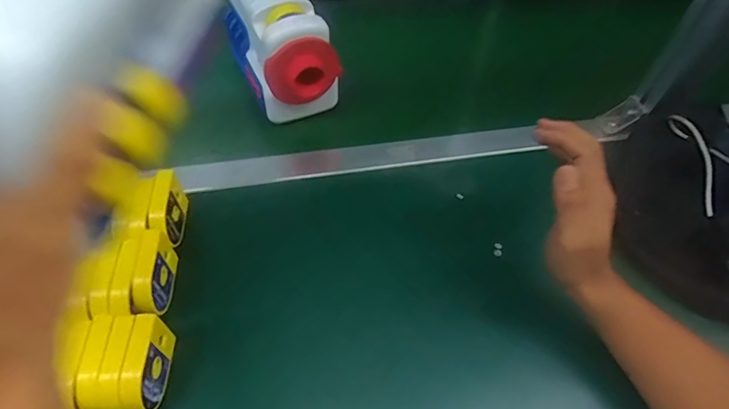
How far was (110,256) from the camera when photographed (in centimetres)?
41.8

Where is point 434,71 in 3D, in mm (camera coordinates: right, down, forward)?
(160, -302, 1058)

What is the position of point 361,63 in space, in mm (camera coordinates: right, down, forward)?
(-8, -320, 1056)

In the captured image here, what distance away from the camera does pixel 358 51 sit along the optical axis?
103.3cm

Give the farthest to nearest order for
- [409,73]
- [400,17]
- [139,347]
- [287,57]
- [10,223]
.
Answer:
[409,73]
[400,17]
[287,57]
[139,347]
[10,223]

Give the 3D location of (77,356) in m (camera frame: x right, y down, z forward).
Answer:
(-0.229, 0.122, 0.372)

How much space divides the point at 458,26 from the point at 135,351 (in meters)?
0.864

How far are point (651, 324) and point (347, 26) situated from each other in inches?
32.10

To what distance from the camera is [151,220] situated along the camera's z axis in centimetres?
44.5

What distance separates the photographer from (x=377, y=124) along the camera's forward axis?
1167mm

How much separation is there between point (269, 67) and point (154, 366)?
1.074ft

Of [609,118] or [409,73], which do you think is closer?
[609,118]

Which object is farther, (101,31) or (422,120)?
(422,120)

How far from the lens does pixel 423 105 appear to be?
1131mm

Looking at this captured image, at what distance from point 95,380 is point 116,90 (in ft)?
0.839

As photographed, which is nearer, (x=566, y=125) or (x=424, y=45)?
(x=566, y=125)

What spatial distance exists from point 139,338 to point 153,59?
0.245 meters

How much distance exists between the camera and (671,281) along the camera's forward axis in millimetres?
483

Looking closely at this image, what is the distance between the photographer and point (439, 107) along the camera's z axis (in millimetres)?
1131

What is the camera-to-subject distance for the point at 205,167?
556mm

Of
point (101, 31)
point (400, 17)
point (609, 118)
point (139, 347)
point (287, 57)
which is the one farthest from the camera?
point (400, 17)

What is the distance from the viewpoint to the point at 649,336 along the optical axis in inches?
15.07

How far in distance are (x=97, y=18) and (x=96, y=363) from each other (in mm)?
281
